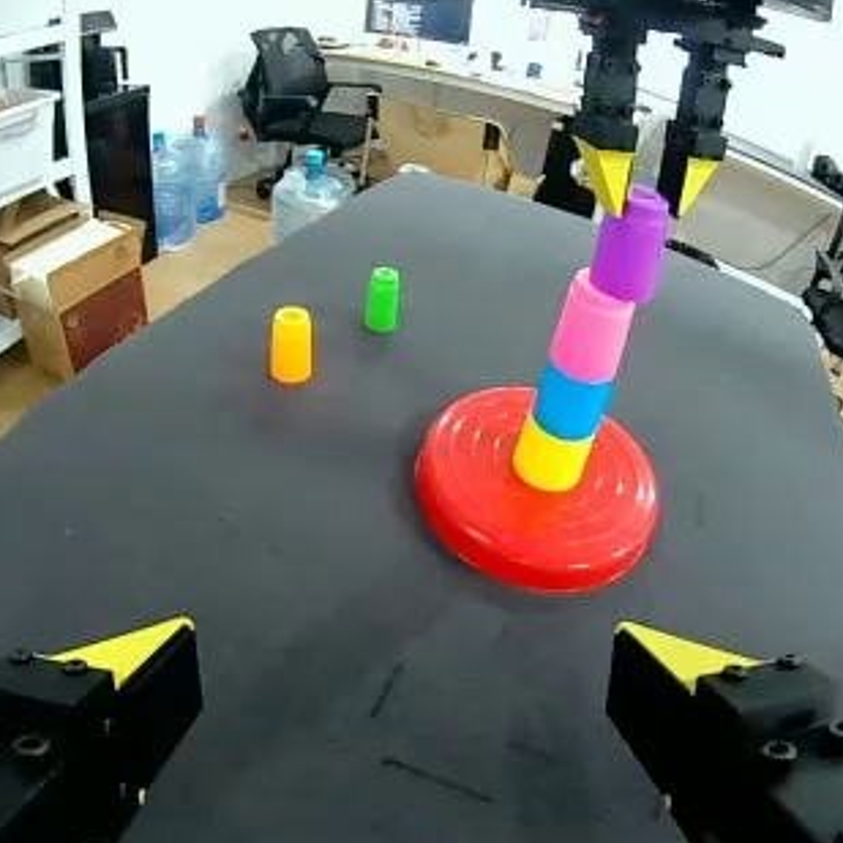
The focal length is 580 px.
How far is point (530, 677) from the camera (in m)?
0.303
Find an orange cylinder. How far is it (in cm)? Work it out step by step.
Location: (293, 342)
Edge pixels: (291, 306), (291, 386)
Size in the image = 386 - 306 = 80 px
Actual size: about 6.6 cm
Depth = focal length * actual size / size in the image = 580 * 6.6 / 80 = 47.9 cm
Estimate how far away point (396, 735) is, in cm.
26.9
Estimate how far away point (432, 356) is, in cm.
53.1
